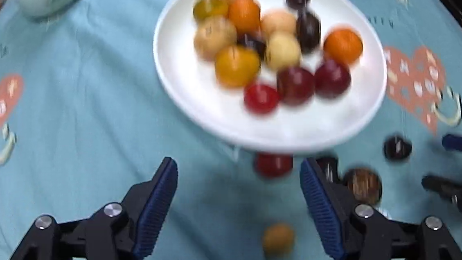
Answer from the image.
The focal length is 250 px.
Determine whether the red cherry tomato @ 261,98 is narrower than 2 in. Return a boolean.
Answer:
true
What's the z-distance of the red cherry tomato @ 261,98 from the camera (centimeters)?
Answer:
Around 21.6 cm.
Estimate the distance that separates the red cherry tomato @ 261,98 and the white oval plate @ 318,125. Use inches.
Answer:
They're about 2.5 in apart.
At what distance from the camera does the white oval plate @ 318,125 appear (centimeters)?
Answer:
Its depth is about 23.0 cm.
